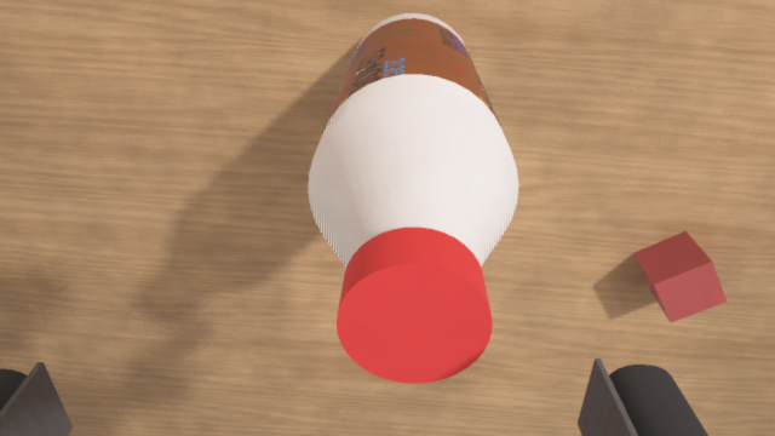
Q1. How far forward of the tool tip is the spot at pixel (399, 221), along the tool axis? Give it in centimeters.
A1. about 3.6 centimeters

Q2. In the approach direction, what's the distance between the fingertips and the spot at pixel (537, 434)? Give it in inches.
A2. about 7.6 inches

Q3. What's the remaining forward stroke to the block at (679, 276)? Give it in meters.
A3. about 0.162 meters

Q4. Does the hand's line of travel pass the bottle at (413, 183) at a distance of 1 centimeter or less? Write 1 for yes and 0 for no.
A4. 0

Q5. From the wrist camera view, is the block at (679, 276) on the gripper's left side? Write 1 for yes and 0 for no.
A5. 0

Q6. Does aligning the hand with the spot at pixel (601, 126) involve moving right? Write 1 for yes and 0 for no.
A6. 1

